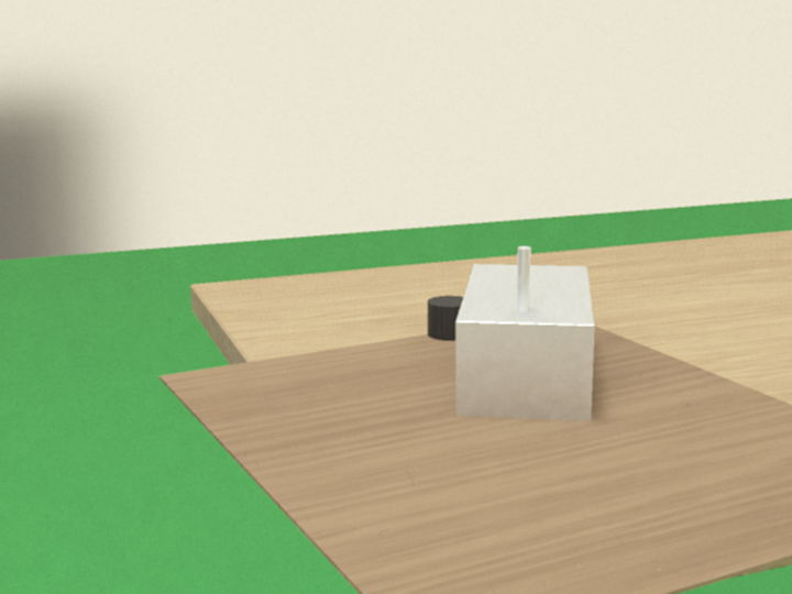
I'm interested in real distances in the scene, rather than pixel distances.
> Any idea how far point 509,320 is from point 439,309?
Approx. 177 mm.
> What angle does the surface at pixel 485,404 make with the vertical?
Approx. 0°.
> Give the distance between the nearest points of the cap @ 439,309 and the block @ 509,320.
Approx. 11 mm.
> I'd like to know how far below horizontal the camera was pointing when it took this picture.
Approx. 15°.
